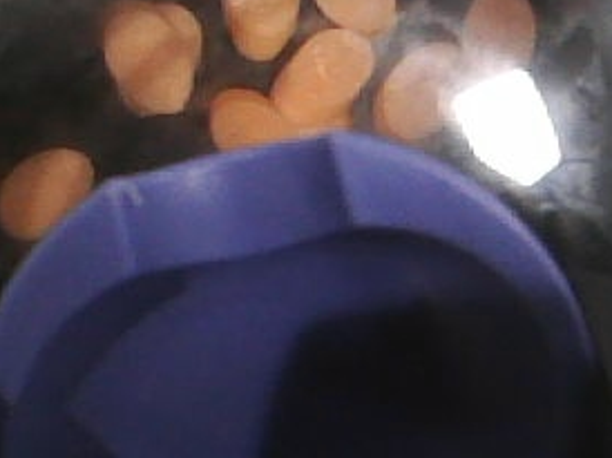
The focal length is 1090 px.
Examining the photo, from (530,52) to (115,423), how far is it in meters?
0.129

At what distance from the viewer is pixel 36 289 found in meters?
0.089

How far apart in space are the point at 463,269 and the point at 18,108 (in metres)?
0.155

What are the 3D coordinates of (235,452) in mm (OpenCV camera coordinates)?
(-6, 18, 95)

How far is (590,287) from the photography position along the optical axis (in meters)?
0.104

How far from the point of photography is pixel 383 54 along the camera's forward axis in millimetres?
233

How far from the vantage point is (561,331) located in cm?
9.3

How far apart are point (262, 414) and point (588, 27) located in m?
0.095

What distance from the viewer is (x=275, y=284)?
9.1 cm

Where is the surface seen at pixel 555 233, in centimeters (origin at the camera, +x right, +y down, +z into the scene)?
(3.7, 0.0, 16.3)

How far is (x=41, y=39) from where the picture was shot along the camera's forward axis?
21.4 cm

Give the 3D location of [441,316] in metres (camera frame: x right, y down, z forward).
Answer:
(0.011, 0.007, 0.093)

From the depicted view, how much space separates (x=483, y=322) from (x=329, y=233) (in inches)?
0.62

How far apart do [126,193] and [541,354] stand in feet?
0.120

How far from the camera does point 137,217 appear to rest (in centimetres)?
8.6

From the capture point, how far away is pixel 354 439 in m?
0.095

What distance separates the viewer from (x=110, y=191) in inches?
3.40
